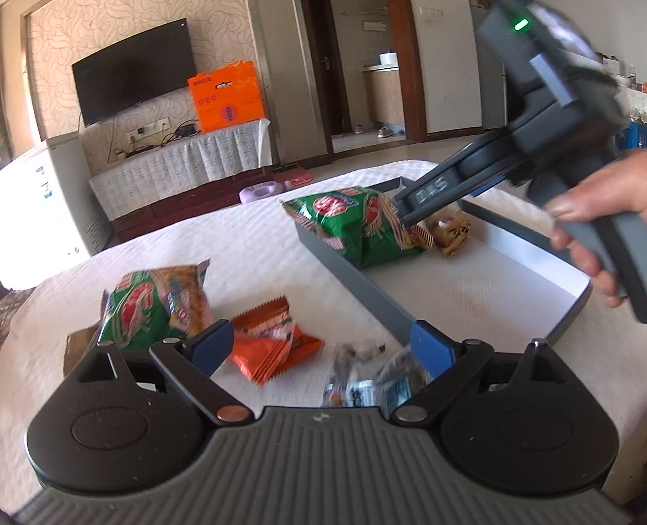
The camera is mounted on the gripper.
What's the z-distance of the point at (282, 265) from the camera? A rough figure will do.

Roughly 35 cm from the viewpoint.

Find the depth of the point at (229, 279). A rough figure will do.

Around 34 cm.

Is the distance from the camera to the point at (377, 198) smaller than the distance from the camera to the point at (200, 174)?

yes

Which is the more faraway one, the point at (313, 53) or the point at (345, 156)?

The point at (345, 156) is further away.

